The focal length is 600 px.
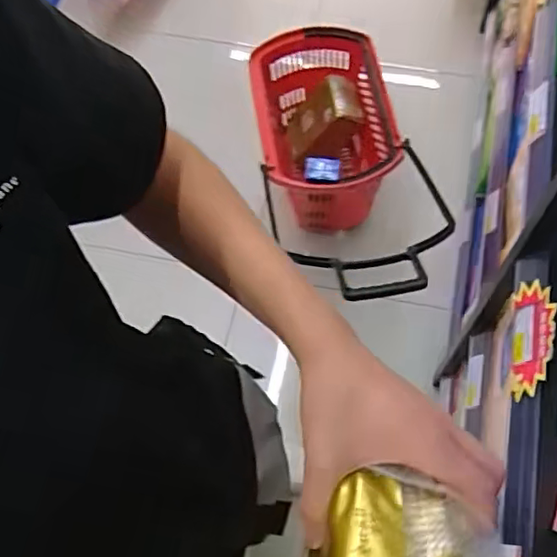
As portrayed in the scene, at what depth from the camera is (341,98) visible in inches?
58.49

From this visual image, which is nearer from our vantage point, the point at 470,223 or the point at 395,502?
the point at 395,502

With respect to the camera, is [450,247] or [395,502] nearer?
[395,502]

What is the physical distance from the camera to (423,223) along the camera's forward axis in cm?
140.2

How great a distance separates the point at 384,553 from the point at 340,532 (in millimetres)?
28

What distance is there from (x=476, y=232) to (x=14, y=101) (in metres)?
1.15

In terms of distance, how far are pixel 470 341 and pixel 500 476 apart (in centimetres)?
76.9

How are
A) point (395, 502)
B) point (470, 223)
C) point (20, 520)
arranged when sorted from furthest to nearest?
point (470, 223)
point (20, 520)
point (395, 502)

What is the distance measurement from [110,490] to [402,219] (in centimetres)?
105.8

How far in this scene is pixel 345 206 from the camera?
1341mm

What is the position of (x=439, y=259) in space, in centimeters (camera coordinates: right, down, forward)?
(40.6, -4.8, 148.0)

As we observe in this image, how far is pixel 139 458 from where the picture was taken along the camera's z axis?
522mm

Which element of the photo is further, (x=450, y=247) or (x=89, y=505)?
(x=450, y=247)

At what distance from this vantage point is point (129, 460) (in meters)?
0.52

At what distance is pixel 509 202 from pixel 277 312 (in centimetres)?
81.3

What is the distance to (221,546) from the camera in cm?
51.8

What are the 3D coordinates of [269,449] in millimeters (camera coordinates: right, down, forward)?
(-8, 188, 676)

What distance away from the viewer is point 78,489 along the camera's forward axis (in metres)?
0.51

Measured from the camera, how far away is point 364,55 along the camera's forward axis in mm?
1437

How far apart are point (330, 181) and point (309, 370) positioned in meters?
0.96

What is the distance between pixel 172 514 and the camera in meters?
0.52

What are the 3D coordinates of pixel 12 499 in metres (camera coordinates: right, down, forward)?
(-0.209, 0.174, 0.499)

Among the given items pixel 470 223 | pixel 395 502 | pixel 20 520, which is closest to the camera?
pixel 395 502
